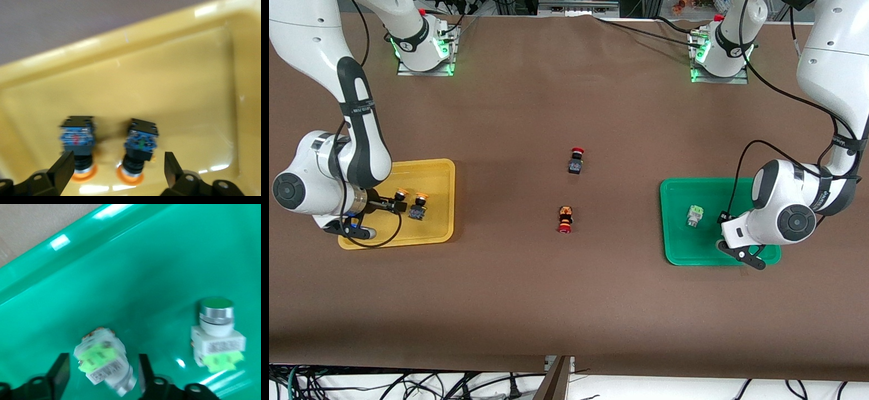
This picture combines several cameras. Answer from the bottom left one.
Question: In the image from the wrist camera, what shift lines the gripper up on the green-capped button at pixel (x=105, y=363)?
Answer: 0.1 cm to the right, 0.3 cm down

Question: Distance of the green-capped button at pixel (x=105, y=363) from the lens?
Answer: 16.9 cm

